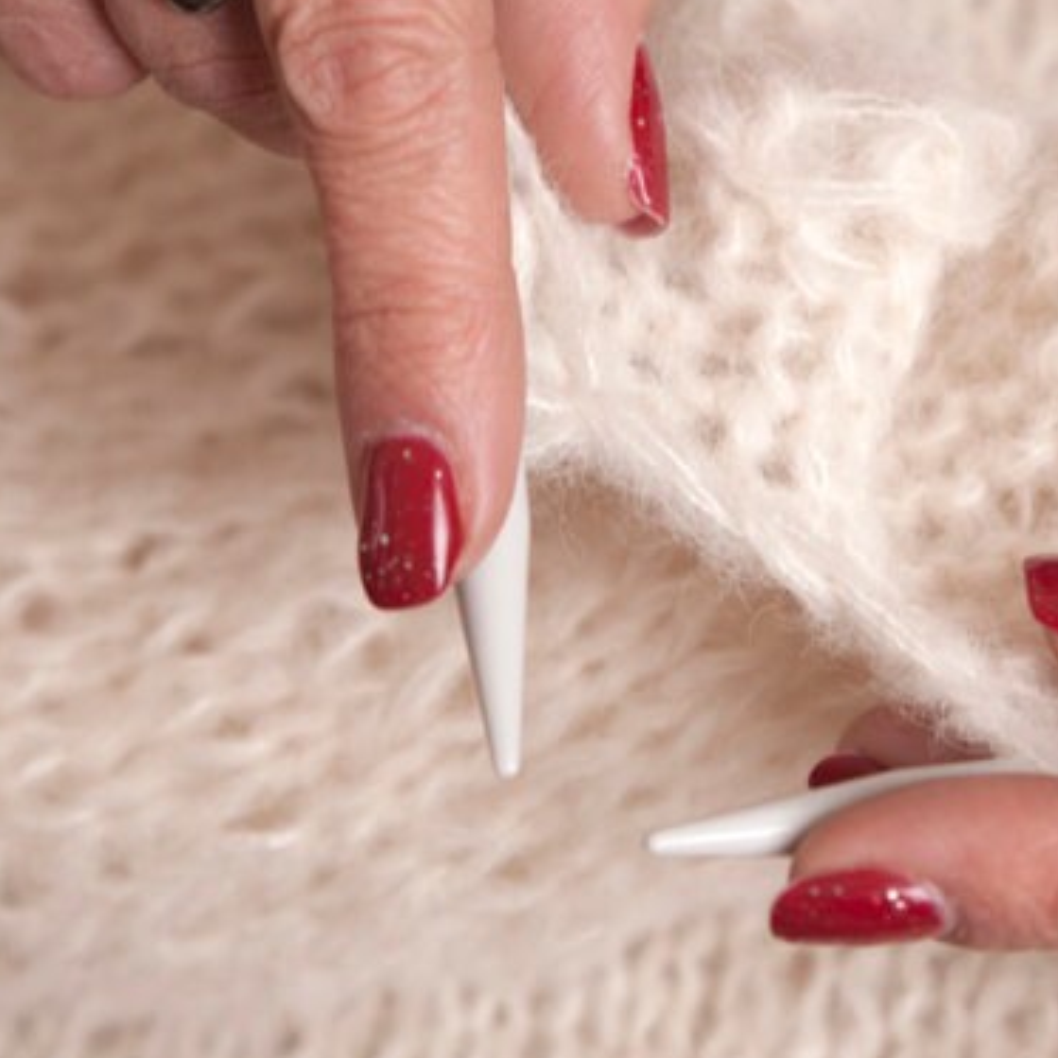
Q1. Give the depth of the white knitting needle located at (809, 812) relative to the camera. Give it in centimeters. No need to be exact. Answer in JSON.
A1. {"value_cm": 29}

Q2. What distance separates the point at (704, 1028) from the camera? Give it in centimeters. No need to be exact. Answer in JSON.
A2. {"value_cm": 35}

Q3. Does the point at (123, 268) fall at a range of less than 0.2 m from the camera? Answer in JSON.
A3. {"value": false}

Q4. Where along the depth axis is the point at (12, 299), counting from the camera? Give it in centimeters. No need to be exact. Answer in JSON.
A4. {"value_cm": 37}

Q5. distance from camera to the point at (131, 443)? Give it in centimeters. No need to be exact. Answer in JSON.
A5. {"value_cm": 35}

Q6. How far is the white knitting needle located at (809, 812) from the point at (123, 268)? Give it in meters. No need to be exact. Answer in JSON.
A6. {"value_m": 0.13}

